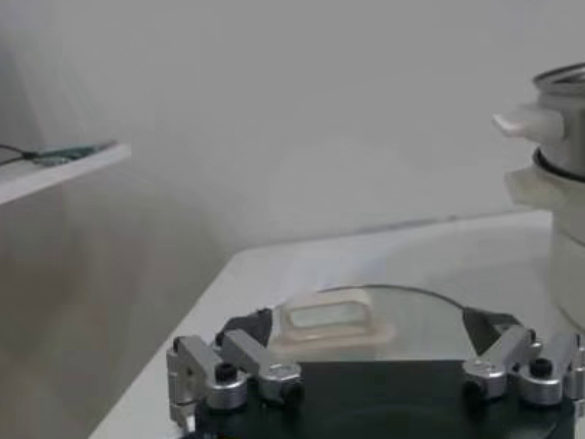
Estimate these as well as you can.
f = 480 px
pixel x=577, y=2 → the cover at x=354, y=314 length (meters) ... 0.53
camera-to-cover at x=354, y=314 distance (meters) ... 0.43
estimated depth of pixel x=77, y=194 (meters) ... 0.85
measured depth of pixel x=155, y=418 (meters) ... 0.44
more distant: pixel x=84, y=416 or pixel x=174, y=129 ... pixel x=84, y=416
